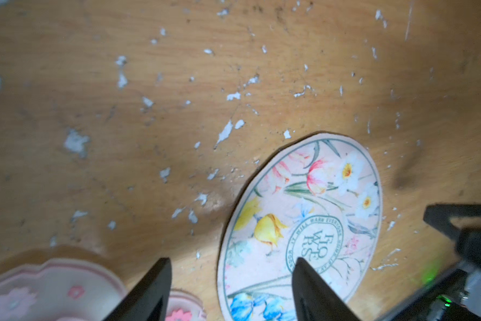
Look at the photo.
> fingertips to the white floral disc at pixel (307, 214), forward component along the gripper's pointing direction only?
2.0 in
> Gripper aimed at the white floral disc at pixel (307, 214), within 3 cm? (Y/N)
N
